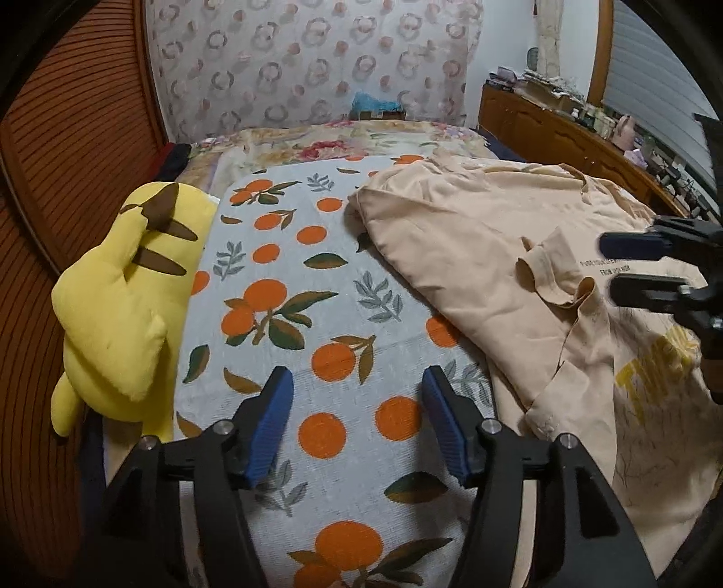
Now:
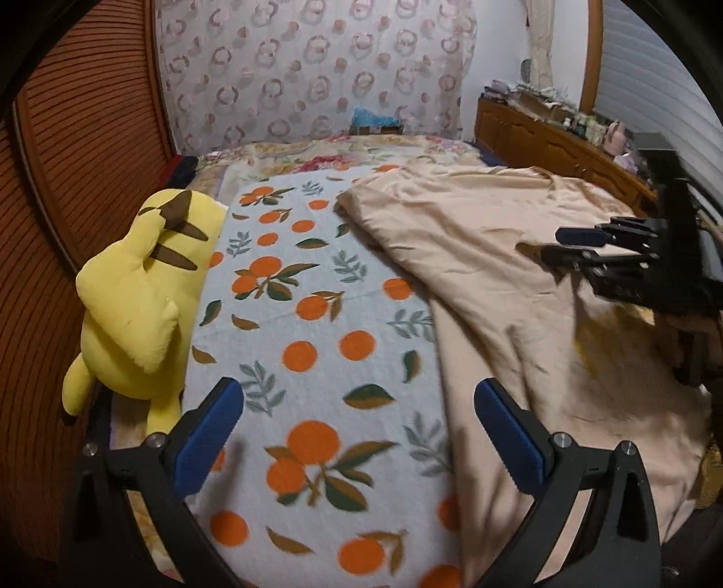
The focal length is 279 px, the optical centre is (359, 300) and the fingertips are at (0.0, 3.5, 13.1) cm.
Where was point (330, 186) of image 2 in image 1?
[342, 180]
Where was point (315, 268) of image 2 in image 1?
[332, 299]
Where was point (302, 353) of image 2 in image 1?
[324, 430]
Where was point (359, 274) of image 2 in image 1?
[393, 309]
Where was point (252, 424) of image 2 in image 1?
[267, 524]
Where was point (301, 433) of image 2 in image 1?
[333, 536]
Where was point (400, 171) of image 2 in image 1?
[425, 164]
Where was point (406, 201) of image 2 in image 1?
[437, 206]
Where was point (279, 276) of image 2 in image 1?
[284, 311]
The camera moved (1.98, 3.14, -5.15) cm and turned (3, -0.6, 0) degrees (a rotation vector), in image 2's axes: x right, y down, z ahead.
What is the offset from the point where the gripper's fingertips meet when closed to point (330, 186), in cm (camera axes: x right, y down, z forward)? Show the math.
In image 1: (342, 180)
Lens distortion: too large to triangulate
Depth ≈ 29.3 cm
Right of the camera ≈ -3.3 cm
Down from the camera ≈ -12.7 cm
Offset = (right, down, depth) − fingertips = (-3.3, -12.7, 29.3) − (0.0, 3.5, 13.1) = (-3.3, -16.2, 16.2) cm
Is that point where the fingertips would close? no
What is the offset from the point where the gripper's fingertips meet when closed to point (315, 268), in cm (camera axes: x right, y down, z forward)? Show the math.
In image 1: (332, 299)
Lens distortion: small
With the camera's turn undone = (332, 299) rotated by (-3, 0.6, 0) degrees = (335, 314)
Parallax in y = 314 − 268 = 46 px
Pixels from centre = 314 − 300 = 14 px
Depth = (focal length × move down − pixels from centre × move ahead) ÷ parallax = (279 × 3.14 − 14 × (-5.15)) ÷ 46 = (876.06 − (-72.1)) ÷ 46 = 948.16 ÷ 46 = 20.6 cm
Right of the camera = (x − centre x) × depth ÷ focal length = (315 − 359) × 20.6 ÷ 279 = -3.2 cm
Down from the camera = (y − centre y) × depth ÷ focal length = (268 − 300) × 20.6 ÷ 279 = -2.4 cm
Offset = (right, down, depth) − fingertips = (-3.2, -2.4, 20.6) − (0.0, 3.5, 13.1) = (-3.2, -5.9, 7.5) cm
Is that point where the fingertips would close? no
